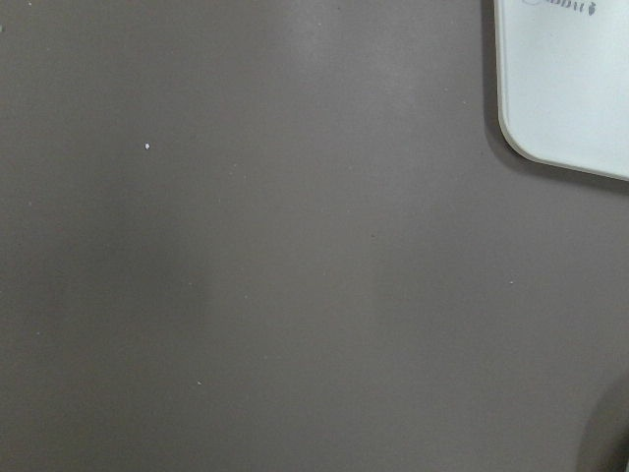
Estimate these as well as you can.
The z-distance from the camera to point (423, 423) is 288 mm.
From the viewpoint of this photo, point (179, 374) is 258 mm away.
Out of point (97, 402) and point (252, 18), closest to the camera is point (97, 402).
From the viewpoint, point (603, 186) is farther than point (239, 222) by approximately 86 mm.
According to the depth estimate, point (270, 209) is 295 mm from the camera.
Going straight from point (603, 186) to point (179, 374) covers 355 mm.
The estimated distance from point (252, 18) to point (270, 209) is 143 mm.
